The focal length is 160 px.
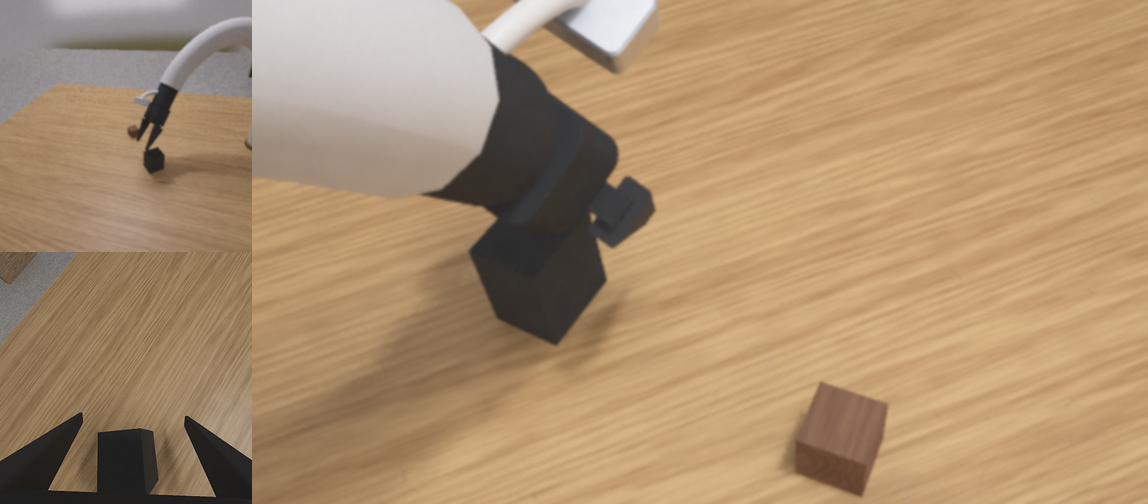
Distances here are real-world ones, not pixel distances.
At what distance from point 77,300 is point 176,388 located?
344 millimetres

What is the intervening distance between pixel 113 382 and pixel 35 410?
0.176m

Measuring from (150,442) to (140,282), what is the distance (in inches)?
13.29

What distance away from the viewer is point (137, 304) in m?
0.338

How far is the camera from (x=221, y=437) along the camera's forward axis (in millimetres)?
205

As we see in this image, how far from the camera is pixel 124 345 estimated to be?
31.2 centimetres

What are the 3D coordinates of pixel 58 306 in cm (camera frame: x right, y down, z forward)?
(-17.8, -19.0, 42.8)

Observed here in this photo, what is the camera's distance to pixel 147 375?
0.273 meters

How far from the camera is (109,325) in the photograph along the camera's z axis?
13.52 inches

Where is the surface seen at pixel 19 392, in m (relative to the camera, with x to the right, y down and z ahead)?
(-0.240, 0.033, 0.366)

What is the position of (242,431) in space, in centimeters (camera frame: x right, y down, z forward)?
(15.3, 7.0, 19.9)

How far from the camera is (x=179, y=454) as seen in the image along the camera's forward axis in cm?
21.6

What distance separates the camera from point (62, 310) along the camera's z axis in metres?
0.418

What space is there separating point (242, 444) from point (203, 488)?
0.246 ft

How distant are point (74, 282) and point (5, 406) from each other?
0.361 meters

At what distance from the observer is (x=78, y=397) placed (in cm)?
30.5

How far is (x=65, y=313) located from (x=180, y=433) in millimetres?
384

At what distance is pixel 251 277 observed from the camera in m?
0.269
